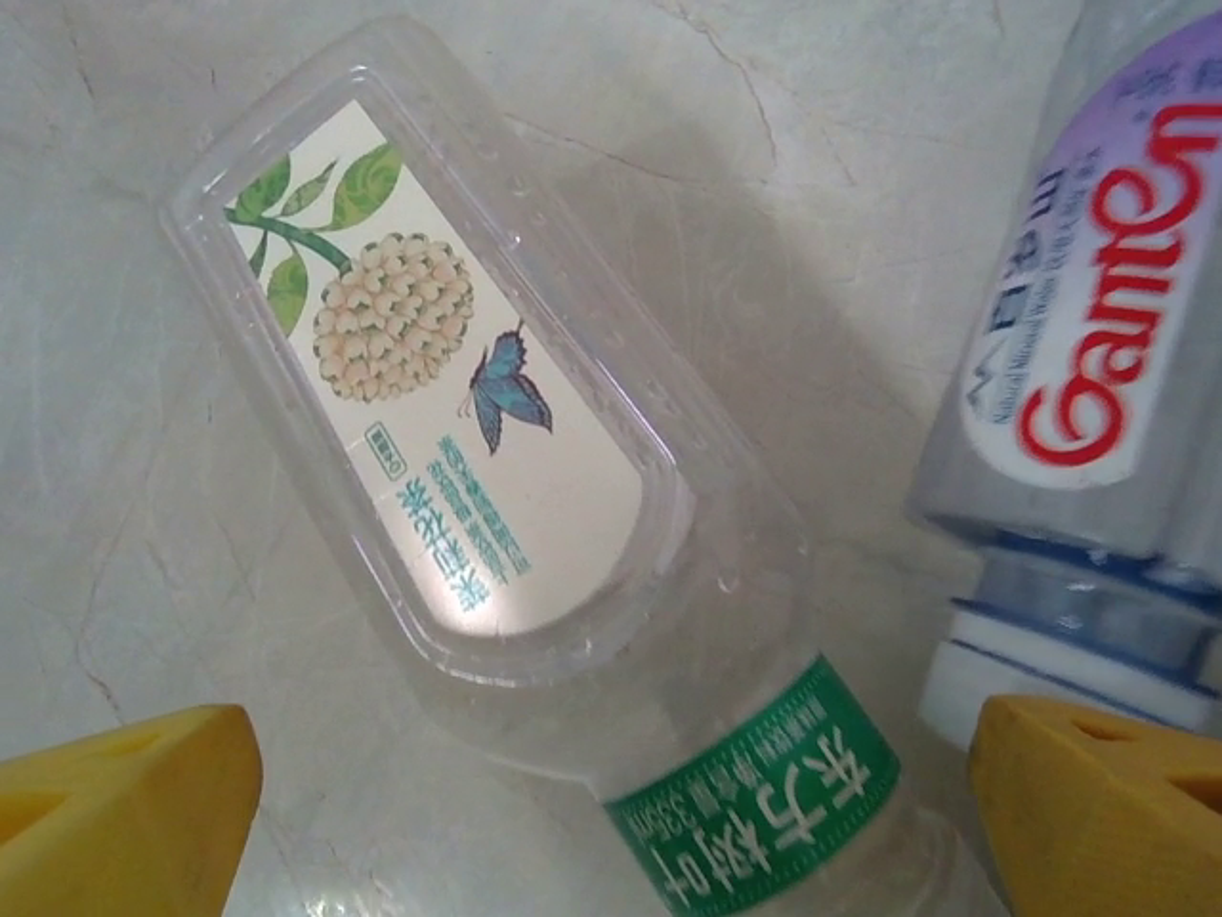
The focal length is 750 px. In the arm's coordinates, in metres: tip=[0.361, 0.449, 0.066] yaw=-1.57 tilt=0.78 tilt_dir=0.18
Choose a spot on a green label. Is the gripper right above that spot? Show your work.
Green label: pixel (732, 830)
Where the gripper would land: (614, 743)
Gap right in the image ≈ 0.014 m
Gap up in the image ≈ -0.010 m
Image right, in the arm's axes = (cos(yaw), sin(yaw)) = (cos(-1.57), sin(-1.57)) = (0.001, -1.000)
Image up, in the arm's axes = (-sin(yaw), cos(yaw)) = (1.000, 0.001)
Move = gap right × image right + gap up × image up = 0.014 × (0.001, -1.000) + (-0.010) × (1.000, 0.001) = (-0.010, -0.014) m
Target = tip + move = (0.361, 0.449) + (-0.010, -0.014) = (0.351, 0.435) m
Length of the move = √((-0.010)² + (-0.014)²) = 0.017 m
Lined up (within 0.02 m)? 0.017 < 0.02, so yes
